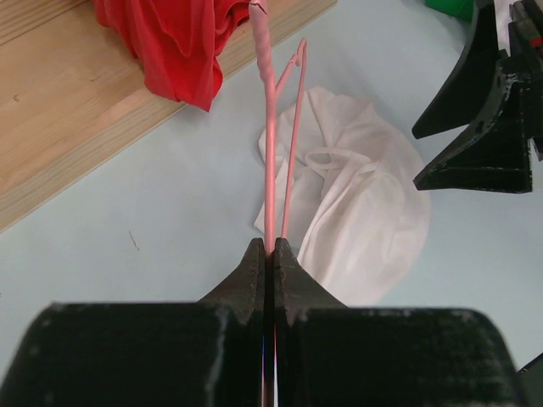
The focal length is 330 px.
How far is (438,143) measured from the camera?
0.42m

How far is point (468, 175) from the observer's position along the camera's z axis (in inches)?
9.97

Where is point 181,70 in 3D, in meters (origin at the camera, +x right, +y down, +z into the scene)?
(-0.093, -0.136, 0.331)

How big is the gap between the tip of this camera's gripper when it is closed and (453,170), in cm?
18.2

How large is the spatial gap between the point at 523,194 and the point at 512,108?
271 millimetres

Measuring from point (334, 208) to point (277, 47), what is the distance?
9.57 inches

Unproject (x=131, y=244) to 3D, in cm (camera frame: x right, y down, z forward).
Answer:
(-15.3, 4.1, 35.5)

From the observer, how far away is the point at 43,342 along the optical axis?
0.03 meters

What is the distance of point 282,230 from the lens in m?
0.36

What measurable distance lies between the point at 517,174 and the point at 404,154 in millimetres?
182

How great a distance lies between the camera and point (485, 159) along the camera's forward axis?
23.6 centimetres

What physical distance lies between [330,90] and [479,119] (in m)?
0.25

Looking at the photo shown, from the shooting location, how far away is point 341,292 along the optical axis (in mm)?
351

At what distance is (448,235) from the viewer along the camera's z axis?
38.3 cm

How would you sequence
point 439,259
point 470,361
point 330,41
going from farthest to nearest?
1. point 330,41
2. point 439,259
3. point 470,361

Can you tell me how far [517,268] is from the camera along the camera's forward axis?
14.81 inches

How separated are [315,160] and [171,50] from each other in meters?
0.20

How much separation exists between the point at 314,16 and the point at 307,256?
0.34m

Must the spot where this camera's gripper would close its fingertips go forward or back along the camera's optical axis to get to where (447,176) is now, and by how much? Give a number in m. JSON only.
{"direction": "forward", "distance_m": 0.113}

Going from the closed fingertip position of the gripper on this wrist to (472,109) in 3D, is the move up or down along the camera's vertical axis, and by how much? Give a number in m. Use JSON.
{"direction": "up", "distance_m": 0.103}

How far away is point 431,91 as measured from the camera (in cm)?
44.9

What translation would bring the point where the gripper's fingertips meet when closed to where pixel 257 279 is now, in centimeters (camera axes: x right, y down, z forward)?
(-0.3, 0.3, -5.4)

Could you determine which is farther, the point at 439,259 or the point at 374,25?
the point at 374,25

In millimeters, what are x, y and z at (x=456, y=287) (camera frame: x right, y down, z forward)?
(201, 90, 364)

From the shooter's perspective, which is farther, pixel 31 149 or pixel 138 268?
pixel 31 149

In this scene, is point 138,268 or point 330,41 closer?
point 138,268

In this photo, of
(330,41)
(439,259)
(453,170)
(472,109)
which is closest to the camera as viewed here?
(453,170)
